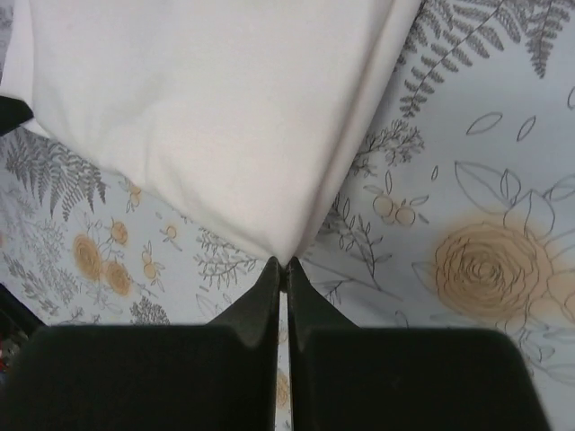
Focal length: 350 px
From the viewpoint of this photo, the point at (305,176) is 0.145 m away.
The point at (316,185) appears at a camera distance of 0.145 m.
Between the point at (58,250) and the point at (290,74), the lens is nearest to the point at (290,74).
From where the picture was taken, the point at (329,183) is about 0.148 m away.
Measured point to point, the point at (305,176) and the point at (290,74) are 0.043 m apart.
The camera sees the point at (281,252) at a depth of 0.148 m.
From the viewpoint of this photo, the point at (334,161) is 0.145 m away.
